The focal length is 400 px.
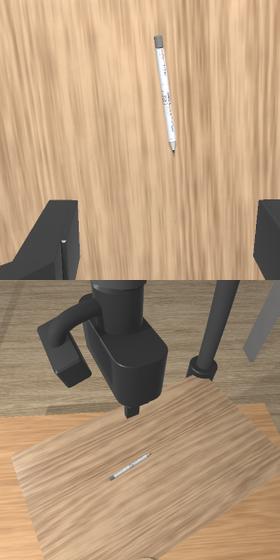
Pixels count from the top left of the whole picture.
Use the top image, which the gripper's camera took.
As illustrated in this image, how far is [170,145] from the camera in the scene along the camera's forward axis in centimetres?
41.0

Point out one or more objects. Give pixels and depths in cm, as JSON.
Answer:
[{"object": "pen", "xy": [165, 90], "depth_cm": 39.0}]

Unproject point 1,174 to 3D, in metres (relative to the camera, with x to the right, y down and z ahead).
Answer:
(-0.147, 0.036, 0.421)

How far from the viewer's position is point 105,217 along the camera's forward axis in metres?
0.439

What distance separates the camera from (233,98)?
40.2 centimetres

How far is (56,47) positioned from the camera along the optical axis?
1.258ft

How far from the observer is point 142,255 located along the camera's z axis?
0.455m

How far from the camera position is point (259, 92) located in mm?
401

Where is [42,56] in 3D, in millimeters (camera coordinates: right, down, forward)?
(-95, -81, 386)

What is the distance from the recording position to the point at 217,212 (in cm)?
44.1

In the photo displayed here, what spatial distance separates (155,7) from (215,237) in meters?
0.255

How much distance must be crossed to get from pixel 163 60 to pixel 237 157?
0.130m

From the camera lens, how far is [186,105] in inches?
15.89
